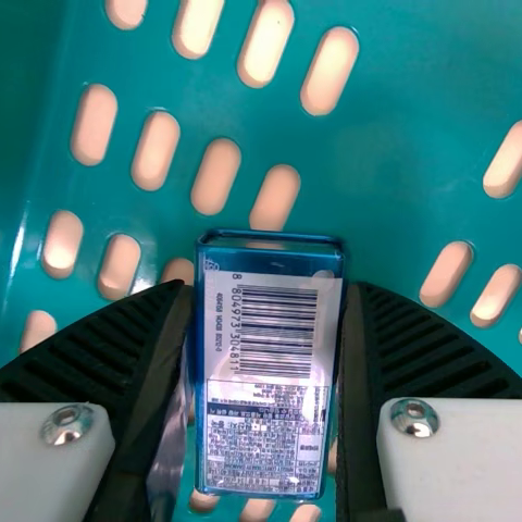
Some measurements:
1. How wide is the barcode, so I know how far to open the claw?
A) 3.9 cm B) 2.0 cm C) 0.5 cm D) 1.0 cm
B)
